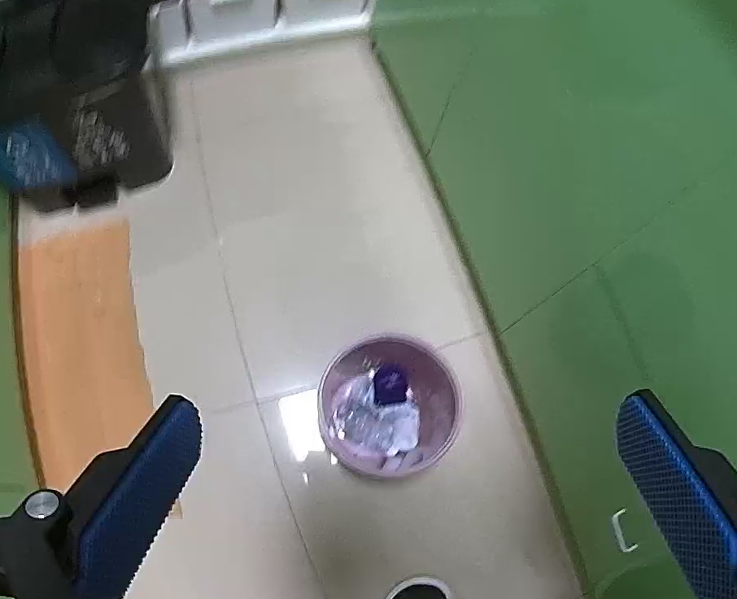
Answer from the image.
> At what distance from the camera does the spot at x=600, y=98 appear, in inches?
~17.9 in
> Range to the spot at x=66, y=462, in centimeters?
~79.7 cm
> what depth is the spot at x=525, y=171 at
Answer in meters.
~0.654 m
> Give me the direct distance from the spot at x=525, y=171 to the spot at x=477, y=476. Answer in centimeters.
~55.6 cm
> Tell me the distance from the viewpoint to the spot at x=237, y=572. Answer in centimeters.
~78.0 cm
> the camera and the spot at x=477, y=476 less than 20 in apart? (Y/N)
N
